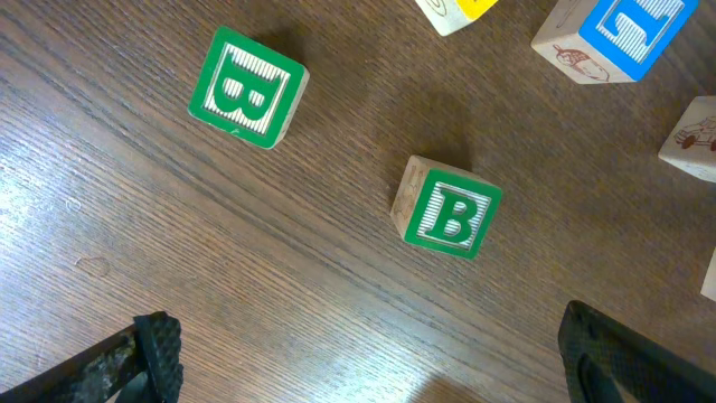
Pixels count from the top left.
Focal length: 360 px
[request] Tell me whether the jaws would still fall short of the wooden cube at pixel x=459, y=17 once pushed 1.1 in along their axis. (yes/no)
[reply] Yes.
[request] Horizontal alignment with the block at pixel x=250, y=88 requires moving which way, left or right?
[reply] Left.
[request] How far should the hand move laterally to line up with the wooden cube at pixel x=459, y=17?
[reply] Right: 1.4 in.
[request] Along the approach vector, what's the offset from the TCP to the block at pixel x=250, y=88?
[reply] 2.0 in.
[request] In the wrist cam view, is the wooden cube at pixel x=459, y=17 up or down from where the gripper points, and by how much?
[reply] Up: 2.9 in.
